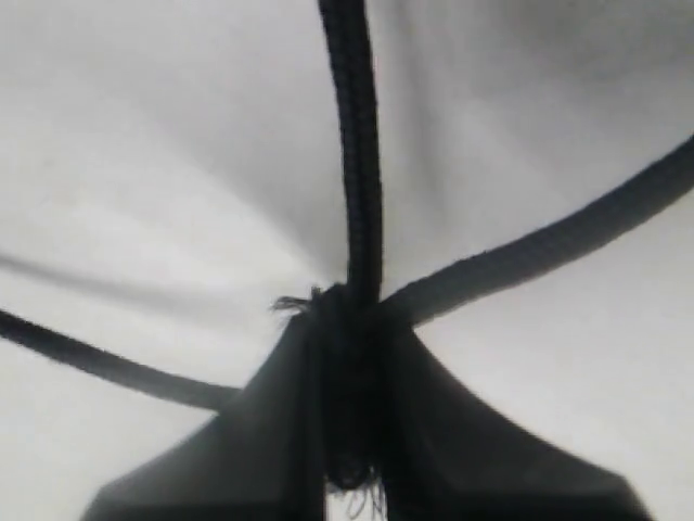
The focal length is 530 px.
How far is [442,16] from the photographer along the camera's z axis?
88 millimetres

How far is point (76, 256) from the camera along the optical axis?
0.455 feet

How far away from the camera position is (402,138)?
10.6 centimetres

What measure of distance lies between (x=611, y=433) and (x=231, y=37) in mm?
181

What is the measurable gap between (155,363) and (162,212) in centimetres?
7.2

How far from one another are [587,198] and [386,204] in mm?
43

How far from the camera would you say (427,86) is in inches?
3.84

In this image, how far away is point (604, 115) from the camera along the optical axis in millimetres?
100

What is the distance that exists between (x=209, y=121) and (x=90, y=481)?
0.230 m

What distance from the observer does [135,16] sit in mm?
91

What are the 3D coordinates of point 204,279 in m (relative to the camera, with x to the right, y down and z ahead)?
(-0.037, 0.011, 0.142)

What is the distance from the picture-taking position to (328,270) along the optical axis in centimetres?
13.7

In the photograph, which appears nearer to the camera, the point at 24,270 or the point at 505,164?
the point at 505,164

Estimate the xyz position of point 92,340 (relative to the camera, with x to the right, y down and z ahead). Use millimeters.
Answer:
(-78, 32, 167)

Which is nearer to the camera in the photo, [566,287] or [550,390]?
[566,287]

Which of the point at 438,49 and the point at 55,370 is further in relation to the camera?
the point at 55,370

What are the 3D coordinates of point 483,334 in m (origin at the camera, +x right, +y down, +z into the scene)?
(0.039, 0.028, 0.153)

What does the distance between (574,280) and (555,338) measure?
2.4 centimetres

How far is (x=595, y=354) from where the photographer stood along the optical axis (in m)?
0.156

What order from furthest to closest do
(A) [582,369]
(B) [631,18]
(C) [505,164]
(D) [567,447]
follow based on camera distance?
(D) [567,447] > (A) [582,369] > (C) [505,164] > (B) [631,18]

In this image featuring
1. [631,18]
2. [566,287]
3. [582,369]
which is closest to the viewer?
[631,18]

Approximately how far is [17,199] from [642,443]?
21.1 centimetres

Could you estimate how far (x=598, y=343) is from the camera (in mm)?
152
